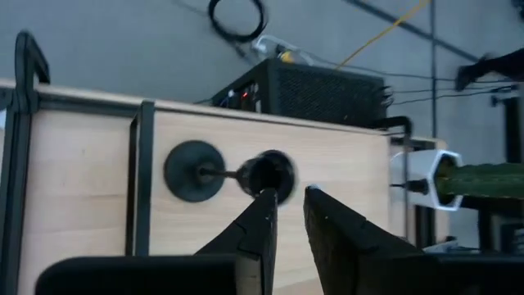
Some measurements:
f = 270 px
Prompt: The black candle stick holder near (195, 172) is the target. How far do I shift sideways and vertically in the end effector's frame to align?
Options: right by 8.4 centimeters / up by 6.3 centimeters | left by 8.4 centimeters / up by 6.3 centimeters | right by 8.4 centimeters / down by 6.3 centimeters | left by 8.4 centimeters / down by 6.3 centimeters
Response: left by 8.4 centimeters / down by 6.3 centimeters

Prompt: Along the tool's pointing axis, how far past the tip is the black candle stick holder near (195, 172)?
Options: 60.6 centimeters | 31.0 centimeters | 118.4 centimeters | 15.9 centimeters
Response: 15.9 centimeters

